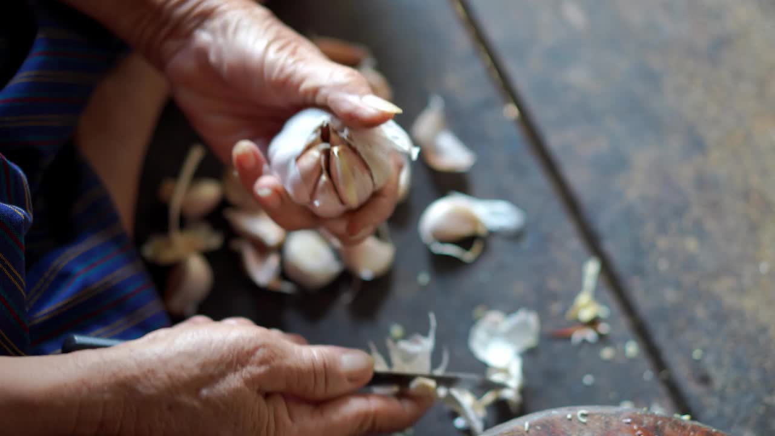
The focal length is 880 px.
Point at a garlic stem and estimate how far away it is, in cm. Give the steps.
Location: (183, 189)
Edge pixels: (173, 243), (197, 143)
Span in the image = sqrt((197 - 173)**2 + (243 - 143)**2) = 103 px
Actual span ~ 4.7 cm
Depth = focal length * actual span / span in the image = 880 * 4.7 / 103 = 40.2 cm
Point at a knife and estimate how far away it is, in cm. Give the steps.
Location: (375, 381)
Edge pixels: (62, 344), (505, 387)
Span in the image = sqrt((505 - 62)**2 + (387 - 344)**2) = 445 px
Actual span ~ 16.8 cm
Depth = focal length * actual span / span in the image = 880 * 16.8 / 445 = 33.2 cm
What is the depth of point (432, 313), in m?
0.39
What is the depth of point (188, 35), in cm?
35.0
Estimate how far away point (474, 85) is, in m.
0.46
